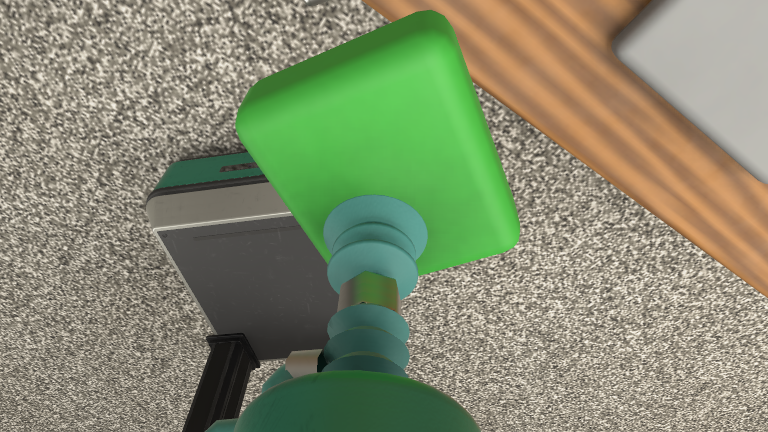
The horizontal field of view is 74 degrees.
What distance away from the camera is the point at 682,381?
1.772m

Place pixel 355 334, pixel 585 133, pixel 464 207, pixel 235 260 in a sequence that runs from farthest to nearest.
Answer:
1. pixel 235 260
2. pixel 585 133
3. pixel 464 207
4. pixel 355 334

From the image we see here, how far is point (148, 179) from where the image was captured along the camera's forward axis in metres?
1.297

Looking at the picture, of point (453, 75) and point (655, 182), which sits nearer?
point (453, 75)

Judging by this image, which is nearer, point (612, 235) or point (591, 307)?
point (612, 235)

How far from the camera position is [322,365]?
0.322ft

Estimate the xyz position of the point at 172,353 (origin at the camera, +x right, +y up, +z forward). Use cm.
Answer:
(-73.5, -47.8, 176.7)

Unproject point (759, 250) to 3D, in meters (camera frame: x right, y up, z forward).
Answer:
(0.316, -0.029, 0.428)

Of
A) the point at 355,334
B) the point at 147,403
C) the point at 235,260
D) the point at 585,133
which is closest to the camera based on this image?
the point at 355,334

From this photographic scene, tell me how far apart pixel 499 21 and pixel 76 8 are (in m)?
1.041

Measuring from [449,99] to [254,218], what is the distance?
0.982 metres

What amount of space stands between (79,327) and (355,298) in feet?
6.292

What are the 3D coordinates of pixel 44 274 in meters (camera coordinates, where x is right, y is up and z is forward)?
(-1.024, -0.176, 1.534)

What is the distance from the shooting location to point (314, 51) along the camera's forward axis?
107.1 centimetres

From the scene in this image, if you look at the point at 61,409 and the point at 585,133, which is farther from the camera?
the point at 61,409

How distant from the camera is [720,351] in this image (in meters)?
1.660

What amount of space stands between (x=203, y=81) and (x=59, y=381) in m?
1.453

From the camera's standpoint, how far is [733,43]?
29.9 cm

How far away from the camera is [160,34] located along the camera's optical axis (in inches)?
41.71

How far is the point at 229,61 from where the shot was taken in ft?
3.581

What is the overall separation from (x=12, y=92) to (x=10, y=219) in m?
0.421

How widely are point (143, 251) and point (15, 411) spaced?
1208mm

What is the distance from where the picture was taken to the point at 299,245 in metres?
1.082
